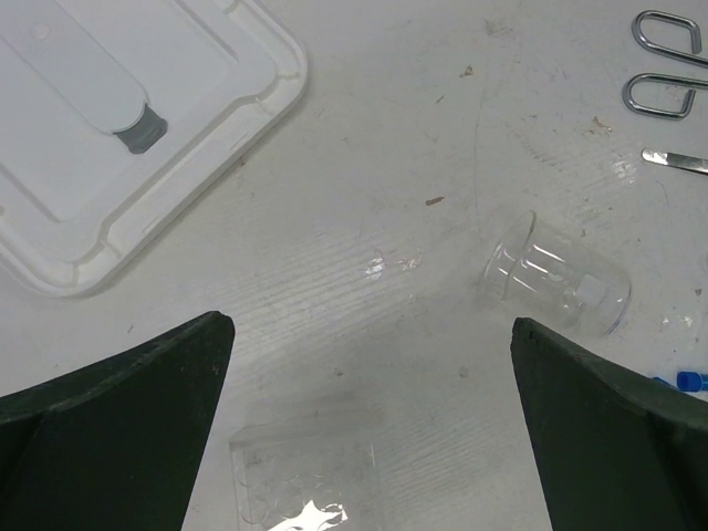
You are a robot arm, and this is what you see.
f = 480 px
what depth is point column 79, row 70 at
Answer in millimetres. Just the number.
312
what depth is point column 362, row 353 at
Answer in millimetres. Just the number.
294
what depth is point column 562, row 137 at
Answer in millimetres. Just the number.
312
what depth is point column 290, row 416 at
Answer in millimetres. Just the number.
289
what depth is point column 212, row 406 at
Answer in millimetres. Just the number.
140
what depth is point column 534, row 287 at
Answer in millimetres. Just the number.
296
